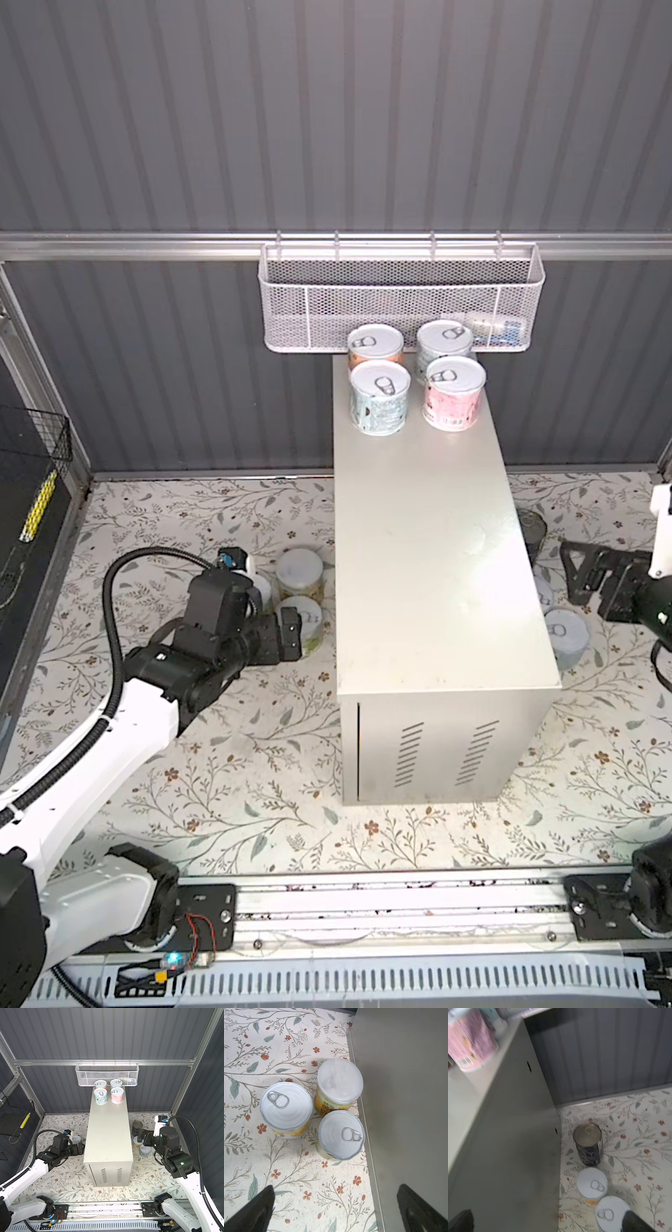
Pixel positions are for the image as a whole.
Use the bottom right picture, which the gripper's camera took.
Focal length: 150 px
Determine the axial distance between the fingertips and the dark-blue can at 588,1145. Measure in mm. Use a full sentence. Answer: The axial distance from the jaws to the dark-blue can at 588,1145 is 265 millimeters.
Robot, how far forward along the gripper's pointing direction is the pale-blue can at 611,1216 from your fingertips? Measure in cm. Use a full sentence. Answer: For the fingertips to be even with the pale-blue can at 611,1216, the arm must advance 14.7 centimeters.
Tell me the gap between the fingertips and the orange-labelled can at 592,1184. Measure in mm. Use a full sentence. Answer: Right now, the orange-labelled can at 592,1184 is 304 millimeters from the gripper tips.
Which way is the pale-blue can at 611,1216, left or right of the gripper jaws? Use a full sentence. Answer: To reach the pale-blue can at 611,1216, the hand has to go right.
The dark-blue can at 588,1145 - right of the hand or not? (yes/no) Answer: yes
